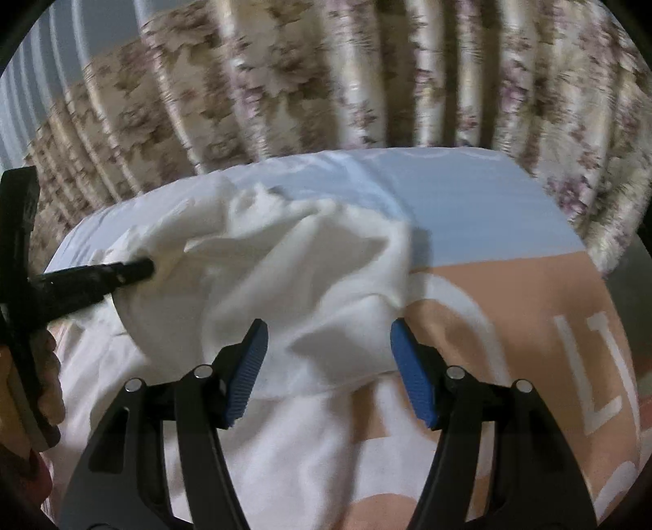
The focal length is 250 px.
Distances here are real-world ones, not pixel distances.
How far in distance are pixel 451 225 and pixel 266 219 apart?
18.8cm

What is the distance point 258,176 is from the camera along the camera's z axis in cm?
34.8

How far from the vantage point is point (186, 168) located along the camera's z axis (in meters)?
0.658

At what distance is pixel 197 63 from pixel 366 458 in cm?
72.0

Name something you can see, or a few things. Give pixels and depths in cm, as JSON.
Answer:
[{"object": "bed cover", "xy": [509, 285], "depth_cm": 16.9}, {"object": "garment", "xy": [286, 277], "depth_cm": 18.6}, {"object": "floral curtain", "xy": [326, 81], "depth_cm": 44.2}]

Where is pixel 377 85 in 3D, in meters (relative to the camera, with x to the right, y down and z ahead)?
(0.094, -0.325, 0.376)

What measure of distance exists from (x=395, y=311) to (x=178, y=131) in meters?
0.645

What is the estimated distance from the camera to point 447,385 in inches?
2.64

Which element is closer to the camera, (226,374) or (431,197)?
(226,374)

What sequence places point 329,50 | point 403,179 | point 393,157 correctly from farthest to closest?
point 329,50 > point 393,157 > point 403,179

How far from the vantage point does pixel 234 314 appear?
0.178 meters

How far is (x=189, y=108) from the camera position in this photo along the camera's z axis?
1.507ft

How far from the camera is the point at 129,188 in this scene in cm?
62.5

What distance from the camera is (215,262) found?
20.9 cm

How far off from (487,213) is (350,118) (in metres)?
0.338

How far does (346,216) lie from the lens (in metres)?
0.237

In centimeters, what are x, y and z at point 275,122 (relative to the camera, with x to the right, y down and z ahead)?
(-10.2, -28.0, 45.0)
